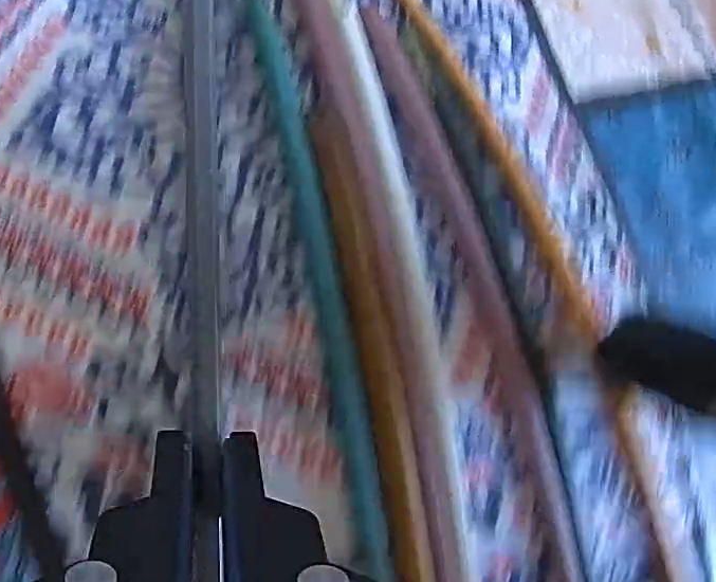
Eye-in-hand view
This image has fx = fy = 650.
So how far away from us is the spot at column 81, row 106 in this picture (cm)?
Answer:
13.0cm.
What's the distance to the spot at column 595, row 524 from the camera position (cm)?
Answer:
15.8cm.
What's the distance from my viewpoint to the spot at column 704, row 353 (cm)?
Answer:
13.7cm.
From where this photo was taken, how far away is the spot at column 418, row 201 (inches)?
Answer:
6.2in.
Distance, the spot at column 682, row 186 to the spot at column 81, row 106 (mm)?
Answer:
186mm.
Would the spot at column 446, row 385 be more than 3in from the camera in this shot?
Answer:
Yes.
